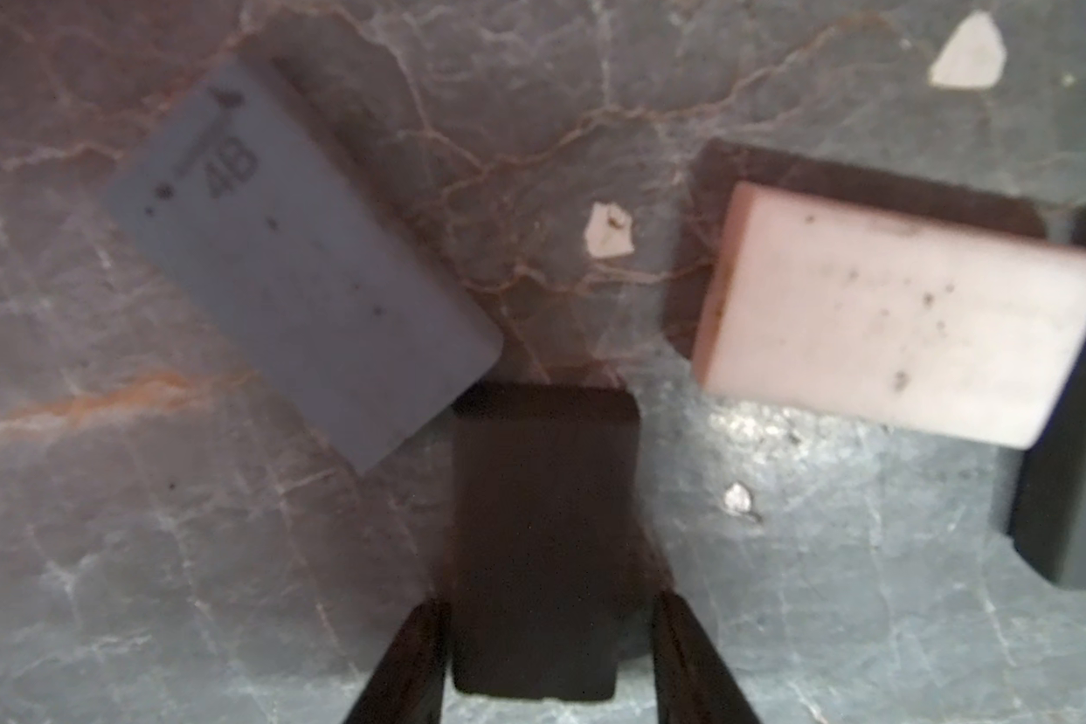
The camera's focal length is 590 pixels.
Q1. From the viewpoint of someone facing the lens, which side is the pink eraser at (897, 316) on when compared to the black eraser at (544, 499), right or left?
A1. Left.

Q2. Which side of the black eraser at (544, 499), right or left from the camera's view, can a gripper come in from sideways with no risk of bumping the pink eraser at (897, 316)?
A2. Left.

Q3. Which is nearer to bumping into the bottom border of the picture: the black eraser at (544, 499) or the pink eraser at (897, 316)?
A3. The black eraser.

